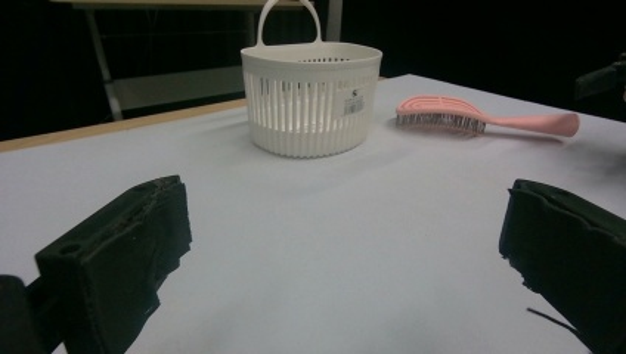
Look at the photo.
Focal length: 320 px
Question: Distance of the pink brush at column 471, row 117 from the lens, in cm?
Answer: 41.3 cm

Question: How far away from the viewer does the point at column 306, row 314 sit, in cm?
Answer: 18.0 cm

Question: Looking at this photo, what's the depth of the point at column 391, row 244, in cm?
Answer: 23.4 cm

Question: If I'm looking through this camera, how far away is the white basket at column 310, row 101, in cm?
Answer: 31.2 cm

